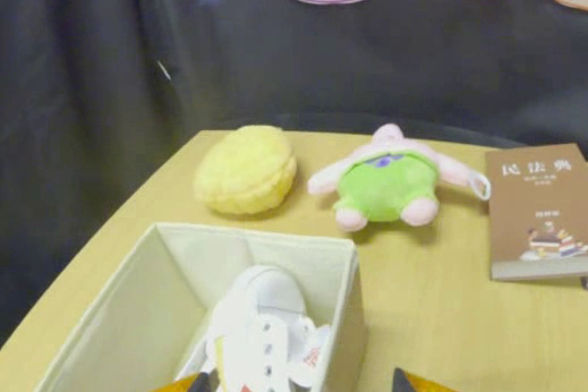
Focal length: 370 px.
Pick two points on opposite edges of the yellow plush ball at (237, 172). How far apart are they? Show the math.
Physical size ≈ 15.7 cm
Edge pixels: (194, 172), (297, 172)
Apparent size = 297 - 194 = 103 px
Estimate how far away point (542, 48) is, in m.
0.535
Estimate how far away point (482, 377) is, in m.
0.333
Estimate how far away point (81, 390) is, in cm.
23.5
